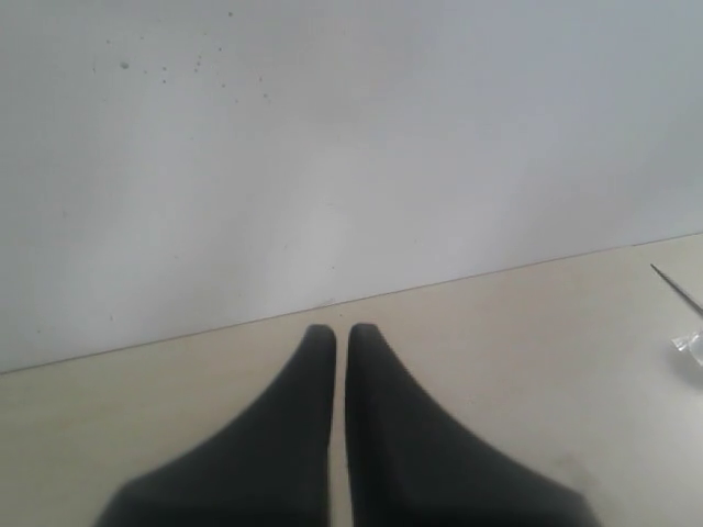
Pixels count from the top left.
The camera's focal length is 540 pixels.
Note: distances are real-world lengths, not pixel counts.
Q1. Distance from the spot at pixel x=435, y=262 to the spot at pixel x=289, y=399?
A1. 54.3 cm

Q2. Is the spot at pixel x=581, y=284 farther from the camera than the spot at pixel x=560, y=437? Answer yes or no.
A2. Yes

Q3. Which one is less deep in the scene, the spot at pixel x=289, y=399 or the spot at pixel x=317, y=82?
A3. The spot at pixel x=289, y=399

Q4. What distance is there between the spot at pixel x=560, y=437 and the spot at pixel x=125, y=247?
A4. 42.1 cm

Q5. Camera distance of the spot at pixel x=125, y=247?
A5. 40.1 cm

Q6. Which of the spot at pixel x=435, y=262 or the spot at pixel x=144, y=275 is the shorter distance from the camera?
A6. The spot at pixel x=144, y=275

Q7. Now find how far the spot at pixel x=581, y=284 is from the spot at pixel x=144, y=275.
A7. 53.2 cm

